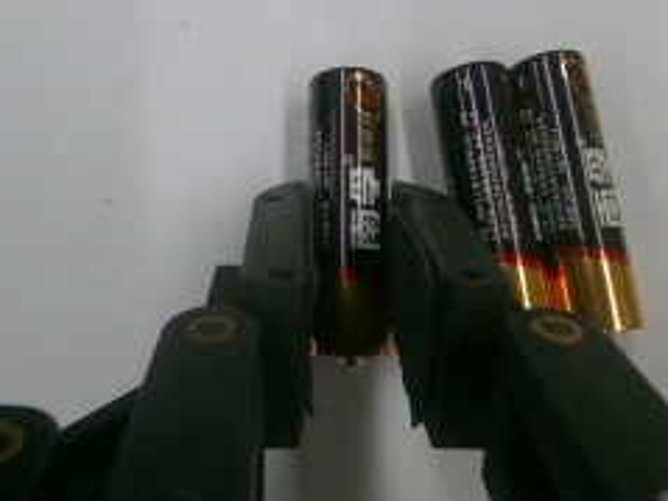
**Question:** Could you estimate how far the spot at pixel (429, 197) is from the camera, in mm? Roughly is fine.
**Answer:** roughly 93 millimetres

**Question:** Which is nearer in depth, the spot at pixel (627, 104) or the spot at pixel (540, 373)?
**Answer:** the spot at pixel (540, 373)

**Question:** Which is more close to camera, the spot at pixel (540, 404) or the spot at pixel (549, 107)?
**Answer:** the spot at pixel (540, 404)

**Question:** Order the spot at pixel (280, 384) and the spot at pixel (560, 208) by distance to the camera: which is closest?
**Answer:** the spot at pixel (280, 384)

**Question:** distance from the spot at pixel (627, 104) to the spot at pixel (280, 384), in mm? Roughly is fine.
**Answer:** roughly 89 millimetres

